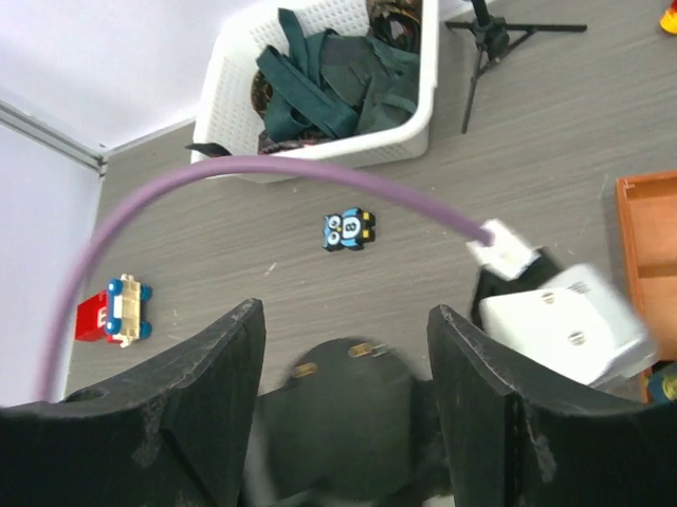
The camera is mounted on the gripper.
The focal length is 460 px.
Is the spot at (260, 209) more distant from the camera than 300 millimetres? yep
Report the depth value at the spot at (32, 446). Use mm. 47 millimetres
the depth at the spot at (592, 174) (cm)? 49.1 centimetres
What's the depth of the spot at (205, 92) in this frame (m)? 0.686 metres
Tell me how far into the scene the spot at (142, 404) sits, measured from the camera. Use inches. 2.7 inches
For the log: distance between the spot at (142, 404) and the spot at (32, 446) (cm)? 2.2 centimetres
